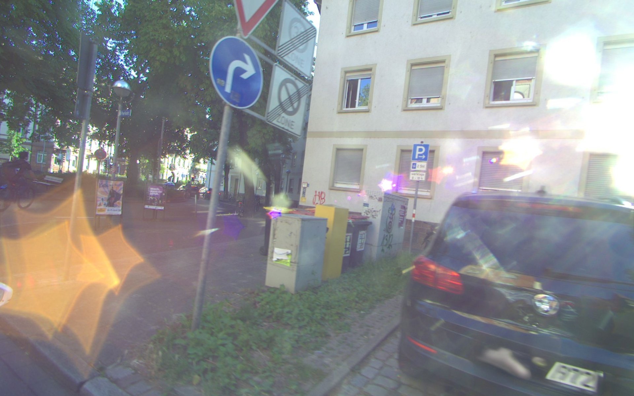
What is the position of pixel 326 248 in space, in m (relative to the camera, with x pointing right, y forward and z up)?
(0.12, 5.24, -0.65)

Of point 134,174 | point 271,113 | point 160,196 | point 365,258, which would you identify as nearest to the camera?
point 271,113

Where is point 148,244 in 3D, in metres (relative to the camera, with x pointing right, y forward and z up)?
(-3.66, 7.03, -0.77)

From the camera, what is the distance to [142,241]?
7.36 metres

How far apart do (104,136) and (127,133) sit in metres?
1.51

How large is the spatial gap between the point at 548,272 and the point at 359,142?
443 inches

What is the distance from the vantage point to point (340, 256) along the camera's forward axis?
5.62m

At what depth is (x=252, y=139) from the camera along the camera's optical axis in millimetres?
13249

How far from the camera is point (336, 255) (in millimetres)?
5503

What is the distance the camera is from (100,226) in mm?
8846

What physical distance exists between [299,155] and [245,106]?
3483 centimetres

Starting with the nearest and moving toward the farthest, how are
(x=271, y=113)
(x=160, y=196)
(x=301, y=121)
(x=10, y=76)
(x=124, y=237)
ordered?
(x=271, y=113) → (x=301, y=121) → (x=124, y=237) → (x=160, y=196) → (x=10, y=76)

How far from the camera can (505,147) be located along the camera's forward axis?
10.2 m

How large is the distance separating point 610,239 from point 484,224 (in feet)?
2.16

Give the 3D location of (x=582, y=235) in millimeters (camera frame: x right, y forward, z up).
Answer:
(1634, 2015, -167)

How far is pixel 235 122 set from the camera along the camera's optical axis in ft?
42.6

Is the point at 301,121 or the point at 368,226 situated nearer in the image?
the point at 301,121

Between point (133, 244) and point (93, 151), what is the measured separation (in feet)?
227

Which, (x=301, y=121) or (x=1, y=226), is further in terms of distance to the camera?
(x=1, y=226)

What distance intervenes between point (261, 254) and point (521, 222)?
5934 mm

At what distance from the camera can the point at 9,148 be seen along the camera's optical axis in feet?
176

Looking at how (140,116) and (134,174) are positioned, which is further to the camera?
(134,174)

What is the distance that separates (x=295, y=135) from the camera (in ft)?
12.0
